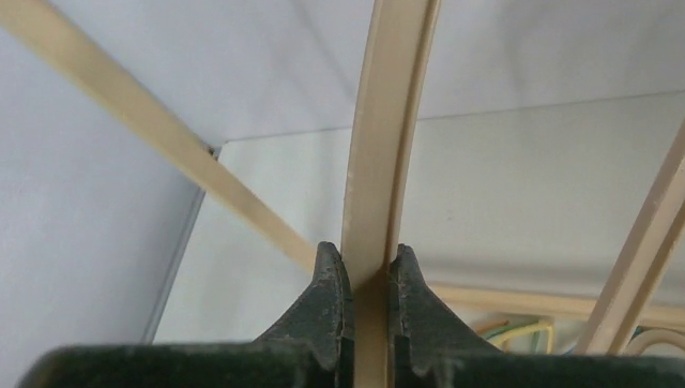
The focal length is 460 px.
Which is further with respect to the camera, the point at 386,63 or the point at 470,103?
the point at 470,103

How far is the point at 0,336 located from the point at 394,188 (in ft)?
2.322

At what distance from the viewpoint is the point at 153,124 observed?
0.345 m

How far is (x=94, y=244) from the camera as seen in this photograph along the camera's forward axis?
0.741 metres

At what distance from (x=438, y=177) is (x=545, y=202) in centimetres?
15.3

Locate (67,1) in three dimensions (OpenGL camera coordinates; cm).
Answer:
(-37.3, 26.2, -65.9)

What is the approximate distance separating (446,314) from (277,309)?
600 millimetres

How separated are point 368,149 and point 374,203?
13 millimetres

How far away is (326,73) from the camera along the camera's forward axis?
67.8 centimetres

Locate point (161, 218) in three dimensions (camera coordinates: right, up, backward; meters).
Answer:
(-0.325, -0.044, -0.857)

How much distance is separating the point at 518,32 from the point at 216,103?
495mm

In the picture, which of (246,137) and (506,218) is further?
(246,137)

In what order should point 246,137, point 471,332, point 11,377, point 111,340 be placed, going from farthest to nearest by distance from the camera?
point 246,137 > point 111,340 > point 11,377 > point 471,332

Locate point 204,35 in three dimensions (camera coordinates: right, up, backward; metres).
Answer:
(-0.191, 0.221, -0.664)

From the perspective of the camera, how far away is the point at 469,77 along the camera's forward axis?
62.6cm

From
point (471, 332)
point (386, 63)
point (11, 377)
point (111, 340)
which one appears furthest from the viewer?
point (111, 340)

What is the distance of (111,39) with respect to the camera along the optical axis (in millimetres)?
707

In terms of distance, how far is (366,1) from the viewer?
0.555 meters

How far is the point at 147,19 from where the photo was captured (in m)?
0.660

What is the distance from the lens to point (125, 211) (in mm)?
795

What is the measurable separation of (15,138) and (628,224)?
2.589 feet

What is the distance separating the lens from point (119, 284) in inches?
30.57

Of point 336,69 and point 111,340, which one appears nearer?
point 336,69
